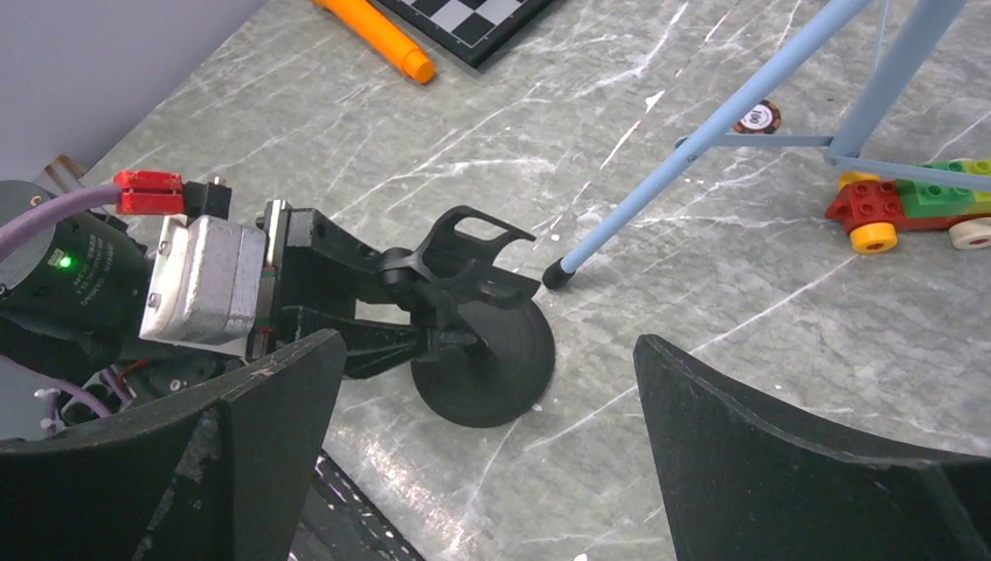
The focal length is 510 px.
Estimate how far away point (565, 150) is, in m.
0.466
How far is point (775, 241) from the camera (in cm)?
39.4
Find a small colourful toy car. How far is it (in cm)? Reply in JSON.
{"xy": [882, 207], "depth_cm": 35.7}
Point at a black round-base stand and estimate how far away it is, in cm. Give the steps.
Pixel: (479, 386)
Endpoints: (445, 418), (537, 306)
Apparent size = √((537 − 445)² + (418 − 306)²) = 145 px
True size ≈ 11.2 cm
Distance = focal length × true size ÷ apparent size = 510 × 11.2 ÷ 145 = 39.4 cm
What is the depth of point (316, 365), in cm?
12.9
